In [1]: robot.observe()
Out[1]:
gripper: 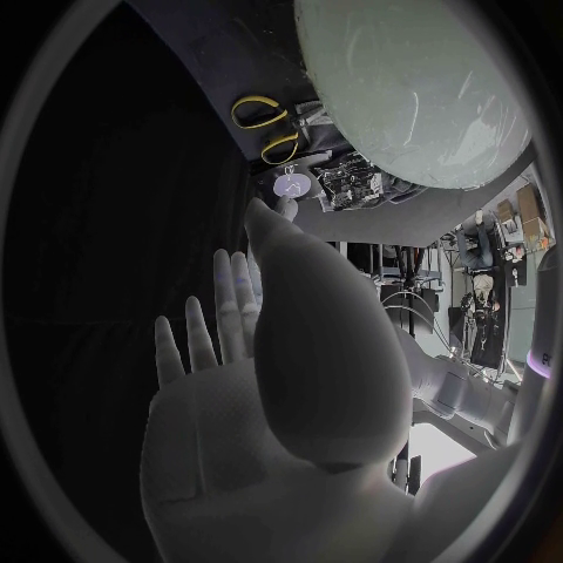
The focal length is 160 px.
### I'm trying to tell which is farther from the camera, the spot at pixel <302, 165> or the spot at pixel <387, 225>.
The spot at pixel <387, 225>

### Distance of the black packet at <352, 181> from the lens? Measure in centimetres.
31.3 centimeters

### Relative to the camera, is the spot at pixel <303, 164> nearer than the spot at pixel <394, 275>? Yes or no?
Yes

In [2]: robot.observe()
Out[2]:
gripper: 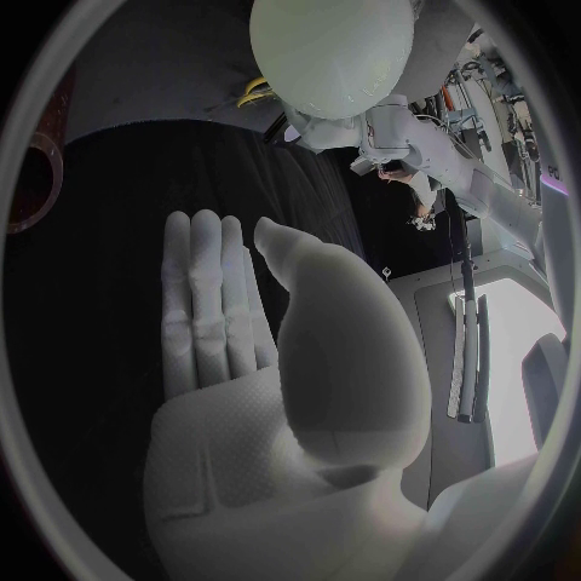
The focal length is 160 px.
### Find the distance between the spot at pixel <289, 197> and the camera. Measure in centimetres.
101.2 centimeters

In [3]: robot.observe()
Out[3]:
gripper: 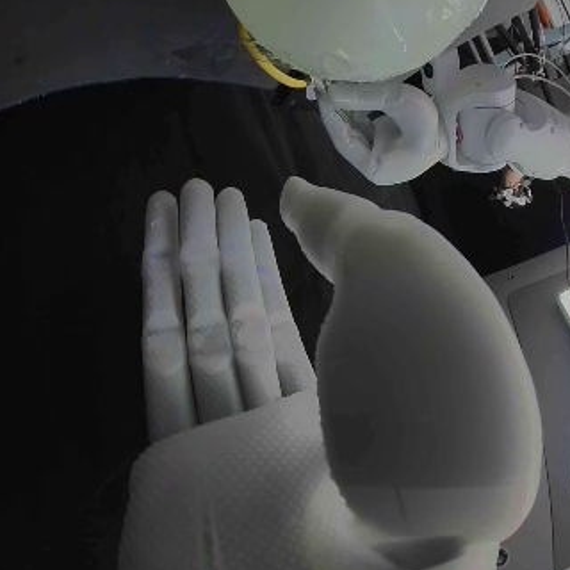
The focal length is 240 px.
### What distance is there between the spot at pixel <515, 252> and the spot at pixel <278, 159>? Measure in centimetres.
270.1 centimeters

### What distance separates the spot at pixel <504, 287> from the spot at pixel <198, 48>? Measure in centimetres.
277.2 centimeters

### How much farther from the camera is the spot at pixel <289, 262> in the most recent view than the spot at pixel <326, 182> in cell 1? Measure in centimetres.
42.6 centimeters

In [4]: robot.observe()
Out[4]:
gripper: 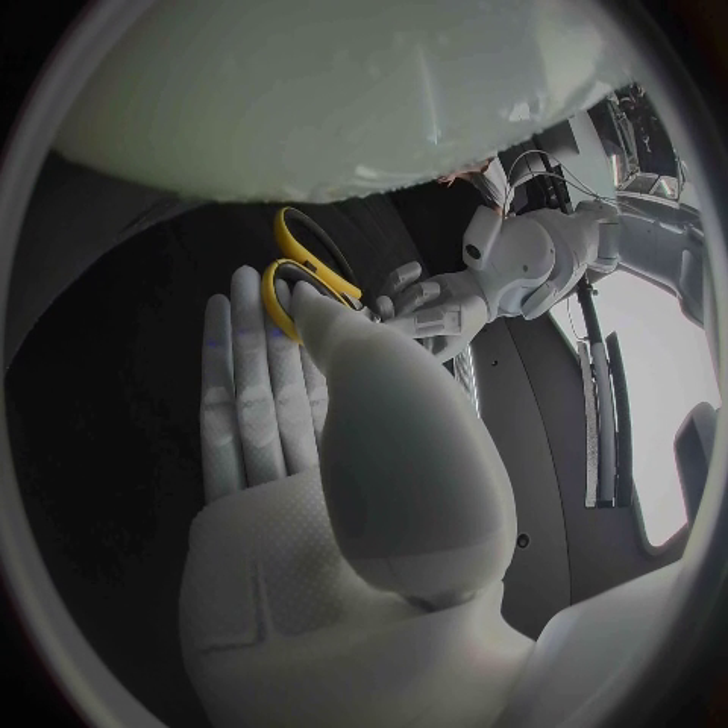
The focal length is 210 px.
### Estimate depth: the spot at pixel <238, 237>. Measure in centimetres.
54.7 centimeters

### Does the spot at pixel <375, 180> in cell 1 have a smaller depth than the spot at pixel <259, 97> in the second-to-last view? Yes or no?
Yes

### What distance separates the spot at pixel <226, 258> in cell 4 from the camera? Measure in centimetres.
50.0 centimeters

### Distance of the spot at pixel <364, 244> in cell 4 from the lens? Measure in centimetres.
123.7 centimeters

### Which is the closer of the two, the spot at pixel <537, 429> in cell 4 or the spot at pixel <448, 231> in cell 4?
The spot at pixel <537, 429> in cell 4

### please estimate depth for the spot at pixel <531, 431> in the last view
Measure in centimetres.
114.5 centimeters

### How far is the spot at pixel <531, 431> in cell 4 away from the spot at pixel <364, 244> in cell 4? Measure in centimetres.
158.4 centimeters

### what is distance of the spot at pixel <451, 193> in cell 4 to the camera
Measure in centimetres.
200.5 centimeters

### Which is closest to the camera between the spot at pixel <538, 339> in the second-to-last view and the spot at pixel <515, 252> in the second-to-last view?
The spot at pixel <538, 339> in the second-to-last view

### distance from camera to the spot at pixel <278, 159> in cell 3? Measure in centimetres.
83.5 centimeters

